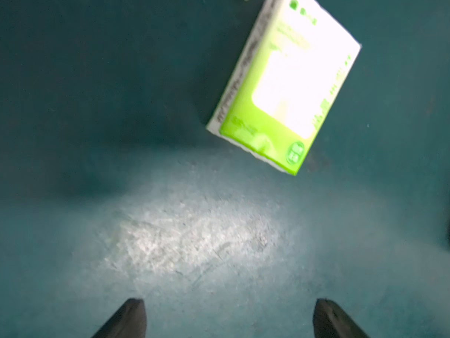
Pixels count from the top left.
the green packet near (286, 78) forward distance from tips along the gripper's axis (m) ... 0.063
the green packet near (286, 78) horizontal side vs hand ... right
